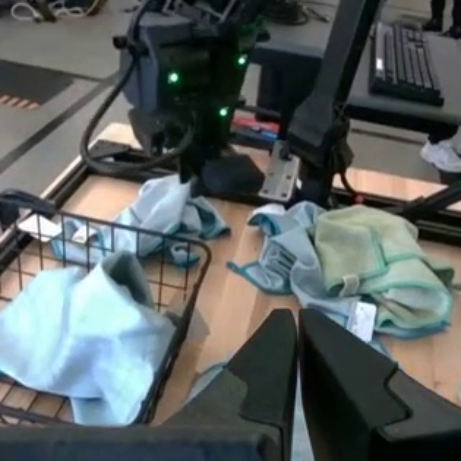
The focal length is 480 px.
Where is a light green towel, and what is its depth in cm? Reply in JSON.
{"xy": [378, 265], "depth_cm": 60.6}
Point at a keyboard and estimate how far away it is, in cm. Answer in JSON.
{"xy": [404, 79], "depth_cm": 101.6}
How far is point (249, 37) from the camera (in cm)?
45.2
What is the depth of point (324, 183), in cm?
73.3
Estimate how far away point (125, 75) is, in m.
0.441
